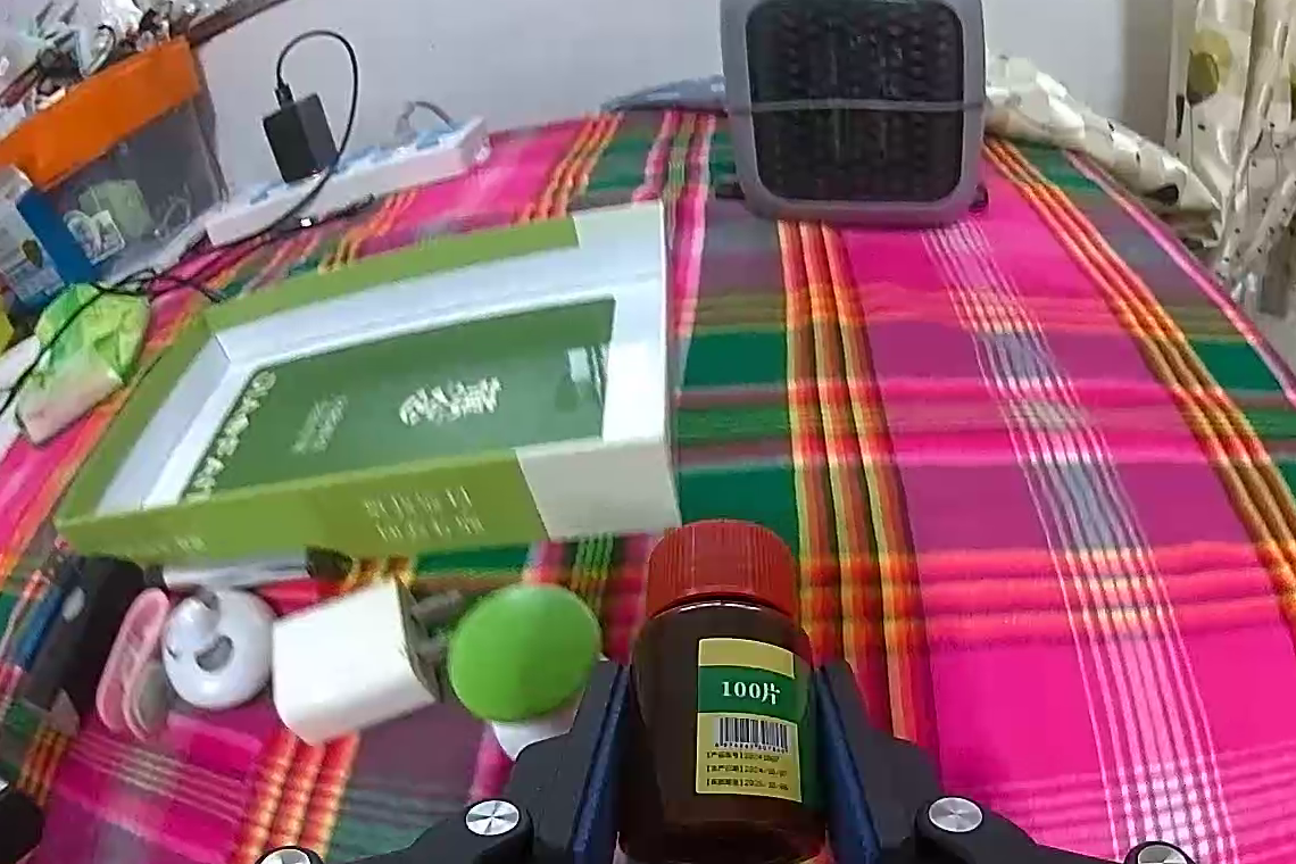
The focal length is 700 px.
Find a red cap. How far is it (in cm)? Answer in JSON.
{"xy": [708, 558], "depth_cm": 11.7}
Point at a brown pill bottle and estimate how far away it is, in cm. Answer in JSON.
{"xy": [721, 753], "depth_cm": 9.2}
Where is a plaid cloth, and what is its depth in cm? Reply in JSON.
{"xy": [1094, 558], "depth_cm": 17.1}
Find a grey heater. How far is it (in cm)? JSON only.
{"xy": [854, 56], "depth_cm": 24.4}
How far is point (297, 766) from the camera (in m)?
0.15
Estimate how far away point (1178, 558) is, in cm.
16.7
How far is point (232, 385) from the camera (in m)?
0.28
